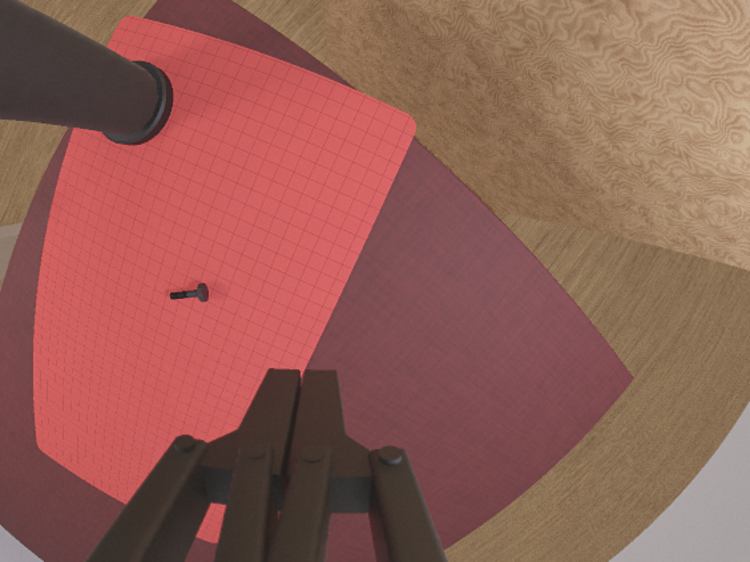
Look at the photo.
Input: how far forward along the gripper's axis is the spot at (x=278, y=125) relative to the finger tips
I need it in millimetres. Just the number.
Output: 246
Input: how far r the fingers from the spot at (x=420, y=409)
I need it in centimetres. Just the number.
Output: 33.5
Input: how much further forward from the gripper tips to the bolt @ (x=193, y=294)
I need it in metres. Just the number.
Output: 0.234
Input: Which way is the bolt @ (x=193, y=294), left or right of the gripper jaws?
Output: left
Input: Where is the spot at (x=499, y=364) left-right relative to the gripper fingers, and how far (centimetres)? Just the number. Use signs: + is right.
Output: 19.9
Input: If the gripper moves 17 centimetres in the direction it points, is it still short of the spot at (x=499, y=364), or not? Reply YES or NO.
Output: YES.
